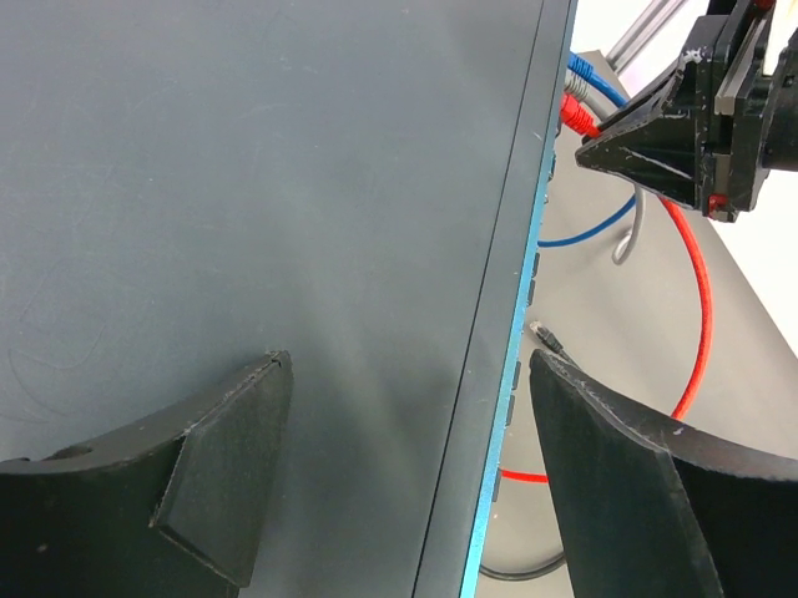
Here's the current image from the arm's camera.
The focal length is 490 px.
am I lined up on the red plug at (577, 118) to within 5 cm
Return a boolean. Answer: False
What's the forward offset of the red plug at (577, 118) from the fingertips along the tool axis? Use cm. Answer: About 18.2 cm
